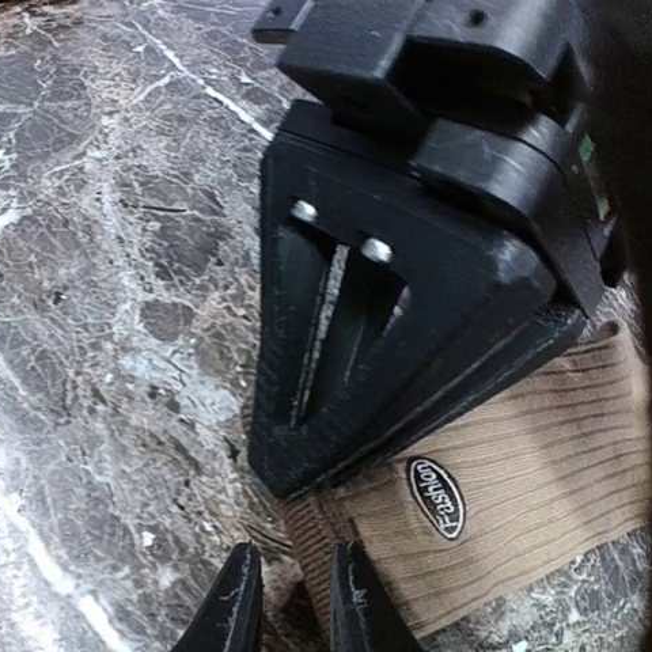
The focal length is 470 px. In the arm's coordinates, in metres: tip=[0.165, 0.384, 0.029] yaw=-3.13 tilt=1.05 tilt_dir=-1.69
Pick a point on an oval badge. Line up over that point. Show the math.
Oval badge: pixel (436, 492)
Where the gripper would land: (279, 569)
Offset right in the picture ≈ 0.044 m
Offset up in the picture ≈ 0.020 m
Picture right, in the arm's axes = (cos(yaw), sin(yaw)) = (cos(-3.13), sin(-3.13)) = (-1.000, -0.012)
Picture up, in the arm's axes = (-sin(yaw), cos(yaw)) = (0.012, -1.000)
Move = offset right * picture right + offset up * picture up = 0.044 * (-1.000, -0.012) + 0.020 * (0.012, -1.000) = (-0.044, -0.021) m
New position = tip + move = (0.165, 0.384) + (-0.044, -0.021) = (0.121, 0.363) m
Length of the move = sqrt((-0.044)^2 + (-0.021)^2) = 0.049 m
Lined up before moving (within 0.02 m)? 0.049 >= 0.02, so no
